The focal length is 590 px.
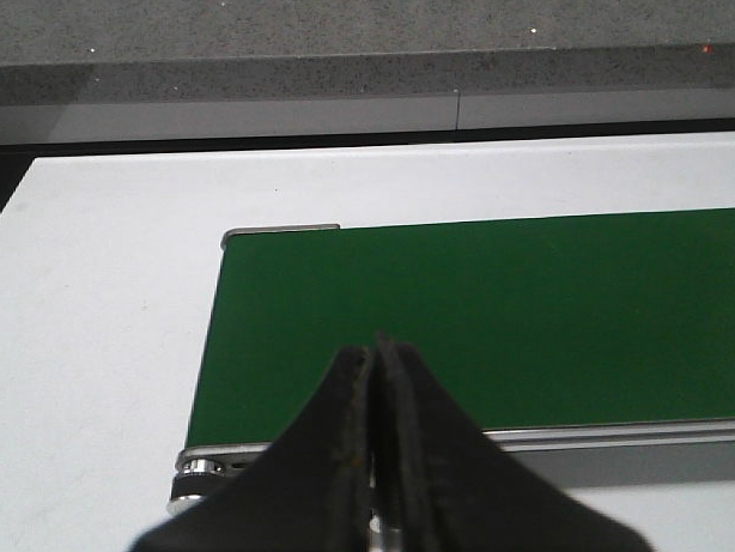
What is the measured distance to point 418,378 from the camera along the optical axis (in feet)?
0.33

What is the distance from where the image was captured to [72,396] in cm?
39.6

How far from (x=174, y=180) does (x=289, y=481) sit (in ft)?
1.70

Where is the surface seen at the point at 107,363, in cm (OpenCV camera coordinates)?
(-18.0, 6.0, 41.3)

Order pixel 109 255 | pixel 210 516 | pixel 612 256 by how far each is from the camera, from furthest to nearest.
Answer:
pixel 109 255 → pixel 612 256 → pixel 210 516

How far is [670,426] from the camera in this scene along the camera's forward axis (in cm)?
29.7

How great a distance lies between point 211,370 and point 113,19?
0.41 meters

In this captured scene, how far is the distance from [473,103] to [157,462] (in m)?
0.40

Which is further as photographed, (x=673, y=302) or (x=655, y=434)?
(x=673, y=302)

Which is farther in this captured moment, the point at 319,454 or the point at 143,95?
the point at 143,95

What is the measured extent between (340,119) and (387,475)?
489 mm

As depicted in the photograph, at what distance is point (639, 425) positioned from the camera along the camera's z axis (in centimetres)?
29.6

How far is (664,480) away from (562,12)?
0.41 metres

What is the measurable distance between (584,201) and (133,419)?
0.39m

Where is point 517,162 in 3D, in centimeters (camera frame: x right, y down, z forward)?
(14.0, -10.6, 54.4)

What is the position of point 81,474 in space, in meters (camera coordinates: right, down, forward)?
(-0.171, 0.119, 0.361)

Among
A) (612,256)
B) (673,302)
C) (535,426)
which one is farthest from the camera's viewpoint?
(612,256)

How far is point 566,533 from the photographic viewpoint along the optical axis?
0.06 meters

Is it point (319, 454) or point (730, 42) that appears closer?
point (319, 454)

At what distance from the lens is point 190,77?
0.52 m

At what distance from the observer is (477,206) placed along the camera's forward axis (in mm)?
506

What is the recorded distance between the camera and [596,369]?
31.6cm

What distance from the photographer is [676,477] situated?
1.132 ft
